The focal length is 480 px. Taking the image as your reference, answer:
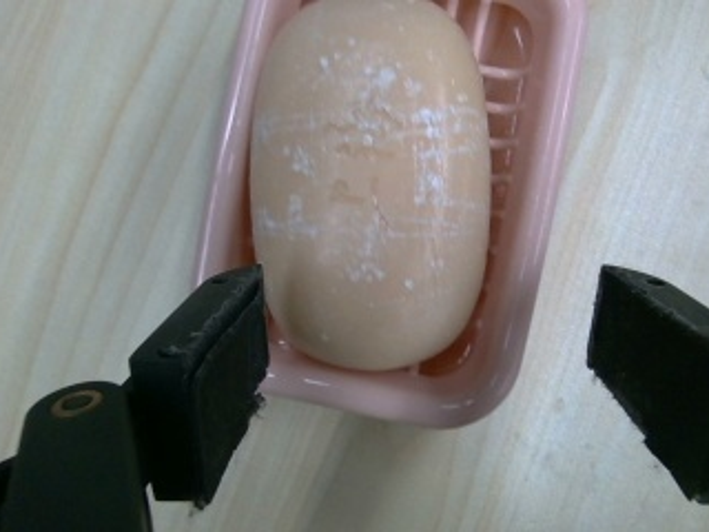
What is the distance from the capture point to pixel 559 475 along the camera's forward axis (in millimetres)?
145

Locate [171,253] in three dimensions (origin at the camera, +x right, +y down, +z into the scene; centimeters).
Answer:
(-5.8, -0.4, 15.9)

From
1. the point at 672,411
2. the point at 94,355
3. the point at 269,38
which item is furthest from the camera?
the point at 94,355

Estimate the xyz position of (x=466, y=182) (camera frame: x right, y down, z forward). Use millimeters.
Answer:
(25, -18, 103)

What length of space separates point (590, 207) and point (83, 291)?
164mm

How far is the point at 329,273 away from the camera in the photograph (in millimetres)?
105

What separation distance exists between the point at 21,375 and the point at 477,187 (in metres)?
0.160

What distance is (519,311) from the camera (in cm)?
11.5

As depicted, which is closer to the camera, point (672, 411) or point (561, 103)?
point (672, 411)

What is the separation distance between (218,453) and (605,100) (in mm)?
142

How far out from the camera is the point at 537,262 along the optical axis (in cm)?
11.5

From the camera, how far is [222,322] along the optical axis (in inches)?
3.04

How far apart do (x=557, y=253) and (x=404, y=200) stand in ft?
0.221

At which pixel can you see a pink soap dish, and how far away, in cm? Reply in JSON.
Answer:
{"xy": [546, 200], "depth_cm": 11.3}

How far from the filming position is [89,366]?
163mm

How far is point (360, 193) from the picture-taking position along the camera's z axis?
0.102 metres

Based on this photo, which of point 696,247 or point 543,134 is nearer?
point 543,134

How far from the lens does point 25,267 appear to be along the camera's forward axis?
0.165 meters
